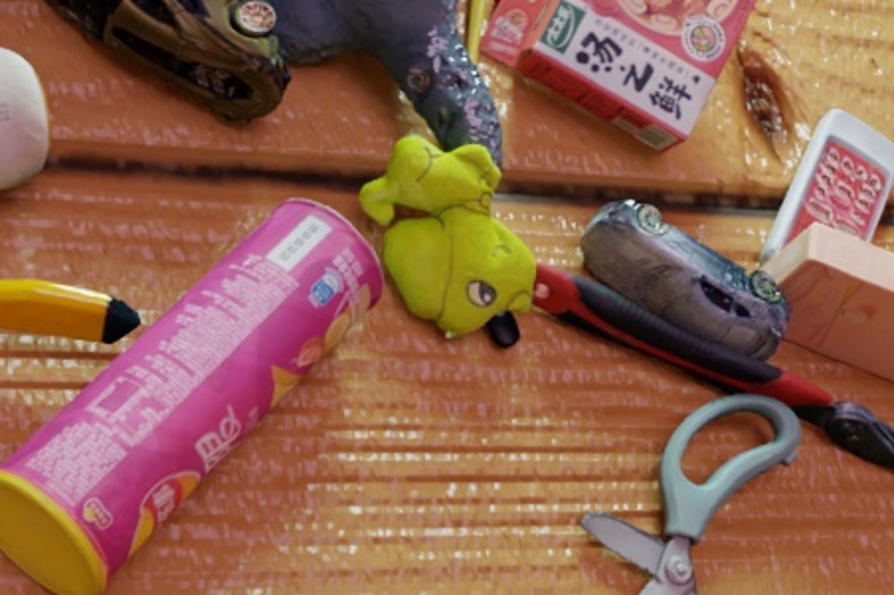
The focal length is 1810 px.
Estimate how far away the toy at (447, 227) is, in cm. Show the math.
Edge pixels: (412, 134), (500, 346)
True span ≈ 11.8 cm
Span in pixels = √((500 - 412)² + (346 - 134)²) = 230 px
Depth = focal length · true span / span in pixels = 1810 · 11.8 / 230 = 92.9 cm
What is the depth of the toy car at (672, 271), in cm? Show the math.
Edge pixels: (588, 223), (784, 335)
True span ≈ 12.1 cm
Span in pixels = √((784 - 588)² + (335 - 223)²) = 226 px
Depth = focal length · true span / span in pixels = 1810 · 12.1 / 226 = 96.9 cm
